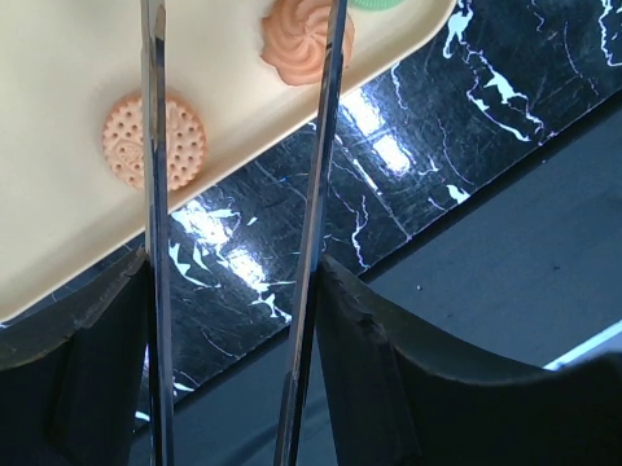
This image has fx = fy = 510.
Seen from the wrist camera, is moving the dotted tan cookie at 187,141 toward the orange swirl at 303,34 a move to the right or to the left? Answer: Right
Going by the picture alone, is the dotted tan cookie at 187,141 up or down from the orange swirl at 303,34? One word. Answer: Down
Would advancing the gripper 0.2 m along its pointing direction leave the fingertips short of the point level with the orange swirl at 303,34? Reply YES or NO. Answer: NO
